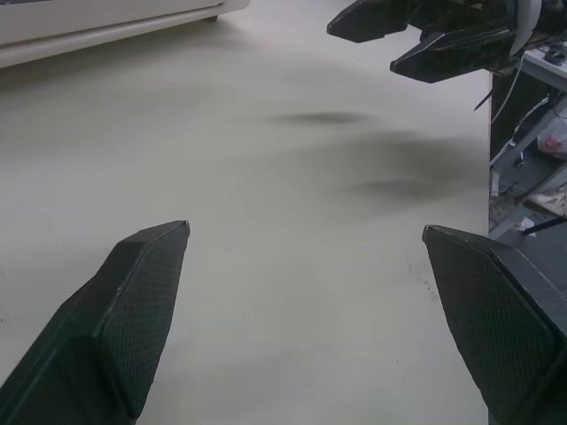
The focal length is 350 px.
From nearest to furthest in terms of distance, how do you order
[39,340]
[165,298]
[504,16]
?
[39,340] < [165,298] < [504,16]

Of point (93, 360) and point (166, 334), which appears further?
point (166, 334)

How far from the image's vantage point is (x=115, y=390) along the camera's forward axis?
0.062 metres

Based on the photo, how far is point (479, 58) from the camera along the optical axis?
8.19 inches

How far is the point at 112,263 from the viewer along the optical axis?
0.069 meters

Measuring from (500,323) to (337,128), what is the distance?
0.208m

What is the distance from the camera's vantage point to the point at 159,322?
0.253 feet

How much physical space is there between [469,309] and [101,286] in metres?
0.077

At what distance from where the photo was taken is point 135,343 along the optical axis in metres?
0.066

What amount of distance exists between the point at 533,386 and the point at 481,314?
0.016 meters

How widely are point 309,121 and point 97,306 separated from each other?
0.217 m

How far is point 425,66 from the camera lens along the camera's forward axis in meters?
0.209

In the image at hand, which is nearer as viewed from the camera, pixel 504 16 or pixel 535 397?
pixel 535 397

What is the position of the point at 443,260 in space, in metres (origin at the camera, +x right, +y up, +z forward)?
(0.042, -0.012, 0.090)

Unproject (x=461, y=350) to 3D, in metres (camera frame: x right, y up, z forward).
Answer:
(0.041, -0.031, 0.080)

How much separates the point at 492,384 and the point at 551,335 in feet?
0.059

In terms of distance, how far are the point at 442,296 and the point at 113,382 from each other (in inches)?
3.08

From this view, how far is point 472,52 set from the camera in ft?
0.667

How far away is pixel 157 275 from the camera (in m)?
0.077

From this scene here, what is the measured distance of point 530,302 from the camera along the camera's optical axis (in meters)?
0.062

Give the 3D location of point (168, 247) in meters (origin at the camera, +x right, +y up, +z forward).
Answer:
(-0.028, -0.008, 0.085)

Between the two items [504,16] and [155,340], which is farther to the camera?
[504,16]

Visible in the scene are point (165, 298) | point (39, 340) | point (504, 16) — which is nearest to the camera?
point (39, 340)
